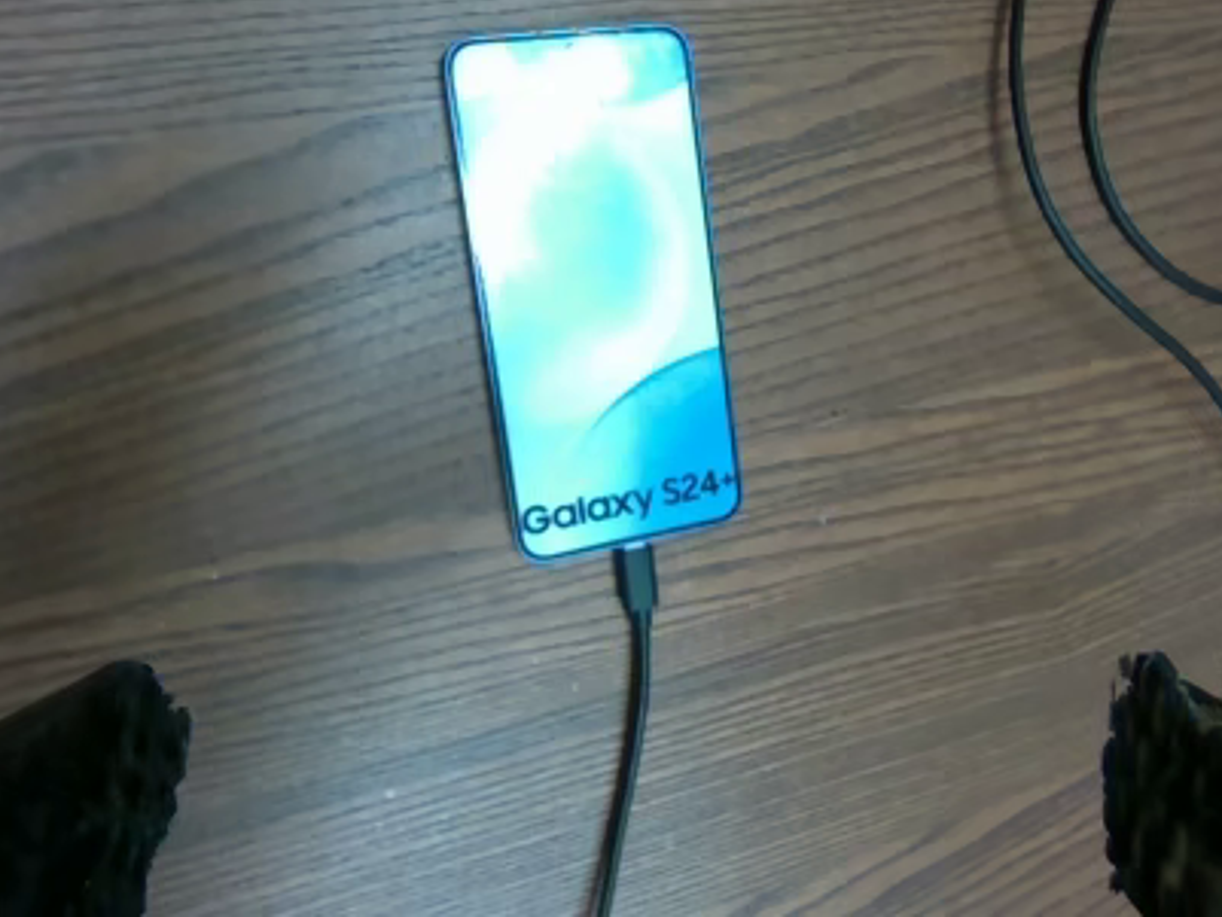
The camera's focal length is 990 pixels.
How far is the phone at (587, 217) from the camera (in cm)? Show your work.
Actual size ~ 15.7 cm
Opposite edges: (563, 34), (632, 541)
Apparent size = sqrt((632 - 563)**2 + (541 - 34)**2) = 512 px
Distance = focal length * actual size / apparent size = 990 * 15.7 / 512 = 30.4 cm
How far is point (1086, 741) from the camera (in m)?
0.394
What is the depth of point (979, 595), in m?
0.371
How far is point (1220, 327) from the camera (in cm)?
39.8
